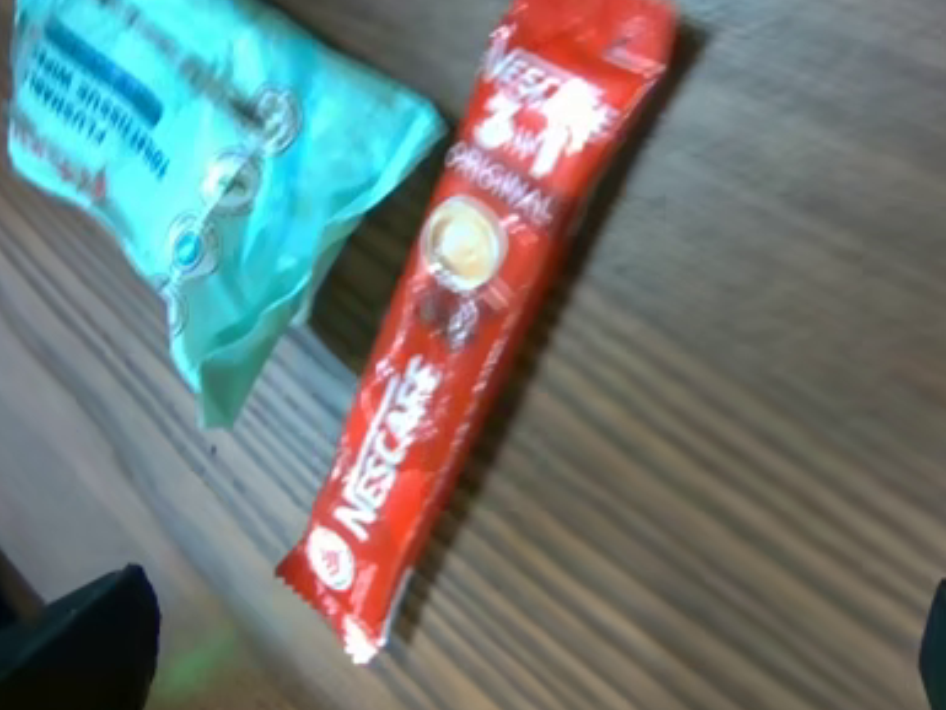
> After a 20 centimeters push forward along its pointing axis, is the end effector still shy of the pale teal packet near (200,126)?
no
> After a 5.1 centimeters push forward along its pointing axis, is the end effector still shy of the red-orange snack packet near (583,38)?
yes
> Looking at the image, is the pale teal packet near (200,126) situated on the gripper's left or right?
left
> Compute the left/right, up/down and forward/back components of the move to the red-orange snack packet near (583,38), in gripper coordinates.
0.7 centimeters right, 5.9 centimeters up, 7.4 centimeters forward
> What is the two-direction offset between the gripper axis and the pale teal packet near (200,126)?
7.0 centimeters left, 4.0 centimeters up
